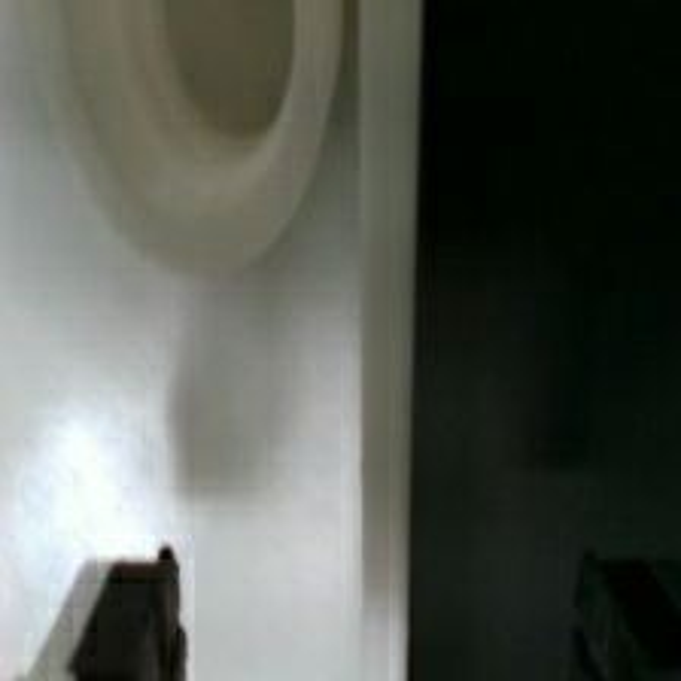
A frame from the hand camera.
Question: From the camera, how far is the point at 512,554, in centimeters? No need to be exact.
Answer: 11 cm

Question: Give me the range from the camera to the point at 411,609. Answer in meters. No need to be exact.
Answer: 0.11 m

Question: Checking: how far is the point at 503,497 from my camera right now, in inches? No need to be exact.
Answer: 4 in

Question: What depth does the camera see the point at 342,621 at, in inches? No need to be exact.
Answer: 4 in

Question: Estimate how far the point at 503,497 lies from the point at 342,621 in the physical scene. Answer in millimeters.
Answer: 40 mm

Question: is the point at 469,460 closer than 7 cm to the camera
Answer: no

